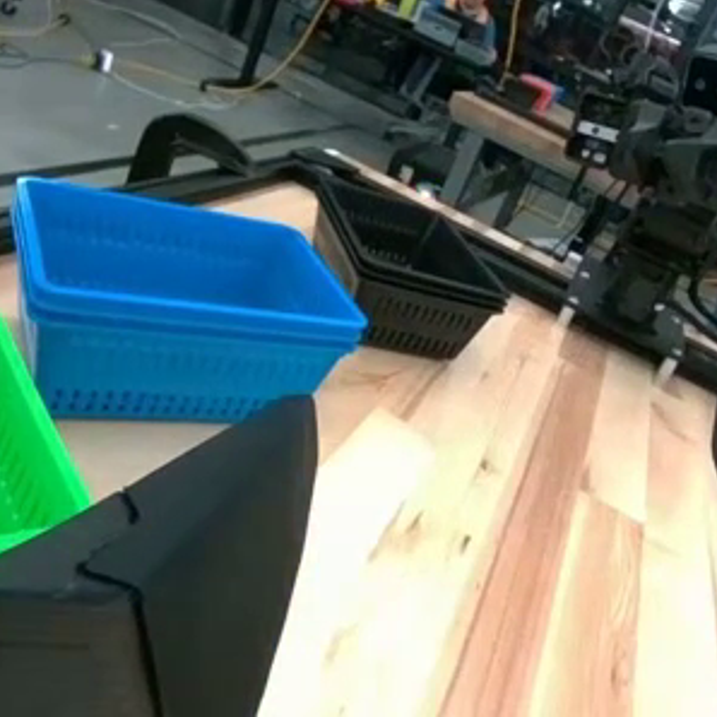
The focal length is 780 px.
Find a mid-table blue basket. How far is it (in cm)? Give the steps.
Position in the image: (191, 316)
Edge pixels: (23, 297), (354, 305)
Apparent size = √((354 − 23)² + (305 − 297)²) = 331 px
Physical size ≈ 15.4 cm
Depth = focal length × physical size ÷ apparent size = 780 × 15.4 ÷ 331 = 36.3 cm
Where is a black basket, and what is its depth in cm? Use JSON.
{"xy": [427, 292], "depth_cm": 51.6}
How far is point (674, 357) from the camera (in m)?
0.73
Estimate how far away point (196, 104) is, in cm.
423.1
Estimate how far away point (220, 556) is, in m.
0.07
